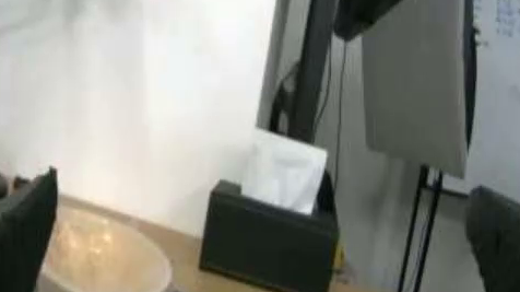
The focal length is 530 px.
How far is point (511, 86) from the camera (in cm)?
253.3
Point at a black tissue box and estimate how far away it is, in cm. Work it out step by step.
Position in the image: (264, 245)
Endpoints: (205, 223), (333, 261)
Size in pixels = √((333 - 205)² + (261 - 223)²) = 134 px
True size ≈ 19.1 cm
Distance = focal length × true size / size in pixels = 530 × 19.1 / 134 = 75.5 cm
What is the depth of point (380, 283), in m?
3.076
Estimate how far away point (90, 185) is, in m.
0.979
